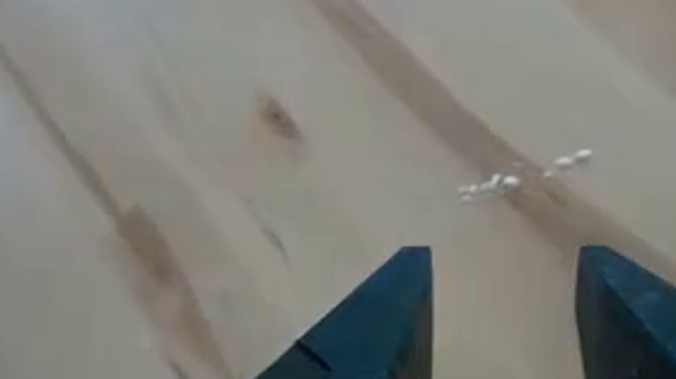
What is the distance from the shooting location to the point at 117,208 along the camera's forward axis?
30.4cm

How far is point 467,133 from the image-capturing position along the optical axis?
24.2 centimetres

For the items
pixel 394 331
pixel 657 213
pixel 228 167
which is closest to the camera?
pixel 394 331

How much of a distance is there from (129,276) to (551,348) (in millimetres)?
155

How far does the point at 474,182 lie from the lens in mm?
238

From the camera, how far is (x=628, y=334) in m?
0.083

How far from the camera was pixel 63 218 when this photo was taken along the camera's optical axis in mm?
316

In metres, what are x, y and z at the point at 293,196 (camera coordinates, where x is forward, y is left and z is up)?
(0.268, 0.014, -0.002)

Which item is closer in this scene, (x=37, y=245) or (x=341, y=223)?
(x=341, y=223)

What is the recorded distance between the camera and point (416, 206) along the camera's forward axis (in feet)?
0.806

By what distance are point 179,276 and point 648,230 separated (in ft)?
0.523

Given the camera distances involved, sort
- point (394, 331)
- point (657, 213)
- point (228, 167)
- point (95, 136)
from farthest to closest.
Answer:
point (95, 136) → point (228, 167) → point (657, 213) → point (394, 331)

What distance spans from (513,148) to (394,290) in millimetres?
154

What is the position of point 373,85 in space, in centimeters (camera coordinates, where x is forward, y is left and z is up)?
(26.2, -1.2, 3.5)

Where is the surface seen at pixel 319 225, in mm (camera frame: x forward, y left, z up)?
(261, 5, -12)

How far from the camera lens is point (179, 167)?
0.964 ft

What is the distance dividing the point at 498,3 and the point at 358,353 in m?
0.194

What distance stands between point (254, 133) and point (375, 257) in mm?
66

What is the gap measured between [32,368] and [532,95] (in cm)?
20.7

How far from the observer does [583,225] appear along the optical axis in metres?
0.219

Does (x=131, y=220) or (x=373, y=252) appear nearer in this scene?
(x=373, y=252)

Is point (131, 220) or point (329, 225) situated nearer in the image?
point (329, 225)

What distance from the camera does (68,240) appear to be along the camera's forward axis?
0.312m
